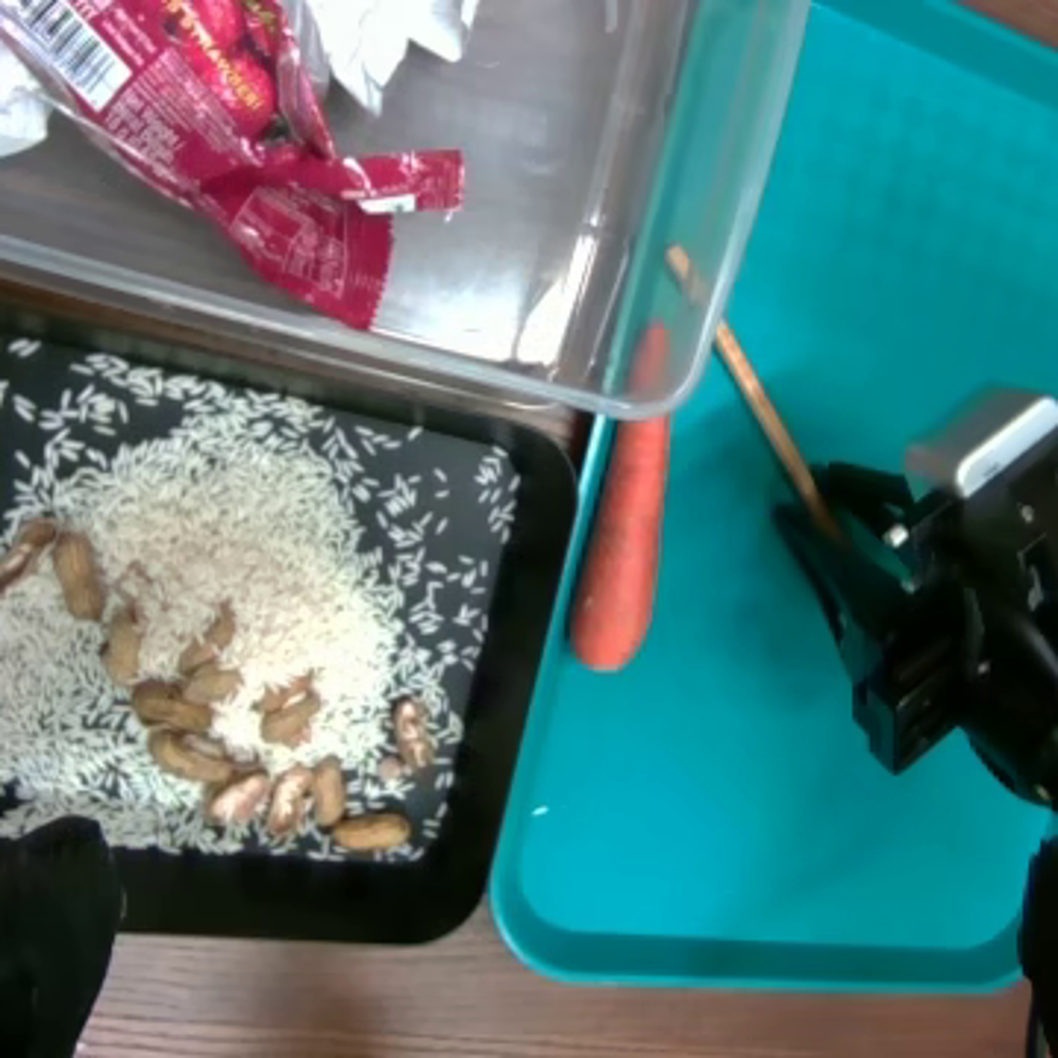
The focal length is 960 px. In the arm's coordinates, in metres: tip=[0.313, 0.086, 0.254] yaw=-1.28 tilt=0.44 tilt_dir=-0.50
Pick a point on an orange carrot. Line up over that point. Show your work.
Orange carrot: pixel (612, 612)
Going straight down, the gripper lands at: (335, 520)
Gap right in the image ≈ 0.096 m
Gap up in the image ≈ -0.035 m
Image right, in the arm's axes = (cos(yaw), sin(yaw)) = (cos(-1.28), sin(-1.28)) = (0.287, -0.958)
Image up, in the arm's axes = (-sin(yaw), cos(yaw)) = (0.958, 0.287)
Move = gap right × image right + gap up × image up = 0.096 × (0.287, -0.958) + (-0.035) × (0.958, 0.287) = (-0.006, -0.102) m
Target = tip + move = (0.313, 0.086) + (-0.006, -0.102) = (0.307, -0.016) m
Distance to move = √((-0.006)² + (-0.102)²) = 0.102 m
Lined up to begin with (within 0.02 m)? 0.102 ≥ 0.02, so no
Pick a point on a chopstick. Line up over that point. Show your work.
Chopstick: pixel (756, 398)
Going straight down, the gripper lands at: (335, 520)
Gap right in the image ≈ 0.162 m
Gap up in the image ≈ 0.043 m
Image right, in the arm's axes = (cos(yaw), sin(yaw)) = (cos(-1.28), sin(-1.28)) = (0.287, -0.958)
Image up, in the arm's axes = (-sin(yaw), cos(yaw)) = (0.958, 0.287)
Move = gap right × image right + gap up × image up = 0.162 × (0.287, -0.958) + 0.043 × (0.958, 0.287) = (0.088, -0.143) m
Target = tip + move = (0.313, 0.086) + (0.088, -0.143) = (0.401, -0.057) m
Distance to move = √(0.088² + (-0.143)²) = 0.168 m
Lined up to begin with (within 0.02 m)? 0.168 ≥ 0.02, so no
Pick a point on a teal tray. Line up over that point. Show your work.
Teal tray: pixel (1012, 236)
Going straight down, the gripper lands at: (335, 520)
Gap right in the image ≈ 0.287 m
Gap up in the image ≈ 0.114 m
Image right, in the arm's axes = (cos(yaw), sin(yaw)) = (cos(-1.28), sin(-1.28)) = (0.287, -0.958)
Image up, in the arm's axes = (-sin(yaw), cos(yaw)) = (0.958, 0.287)
Move = gap right × image right + gap up × image up = 0.287 × (0.287, -0.958) + 0.114 × (0.958, 0.287) = (0.192, -0.242) m
Target = tip + move = (0.313, 0.086) + (0.192, -0.242) = (0.505, -0.156) m
Distance to move = √(0.192² + (-0.242)²) = 0.309 m
Lined up to begin with (within 0.02 m)? 0.309 ≥ 0.02, so no
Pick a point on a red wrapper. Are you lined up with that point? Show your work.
Red wrapper: pixel (180, 74)
Going straight down, the gripper lands at: (335, 520)
Gap right in the image ≈ -0.043 m
Gap up in the image ≈ 0.134 m
Image right, in the arm's axes = (cos(yaw), sin(yaw)) = (cos(-1.28), sin(-1.28)) = (0.287, -0.958)
Image up, in the arm's axes = (-sin(yaw), cos(yaw)) = (0.958, 0.287)
Move = gap right × image right + gap up × image up = -0.043 × (0.287, -0.958) + 0.134 × (0.958, 0.287) = (0.116, 0.080) m
Target = tip + move = (0.313, 0.086) + (0.116, 0.080) = (0.429, 0.166) m
Distance to move = √(0.116² + 0.080²) = 0.141 m
Lined up (within 0.02 m)? 0.141 ≥ 0.02, so no
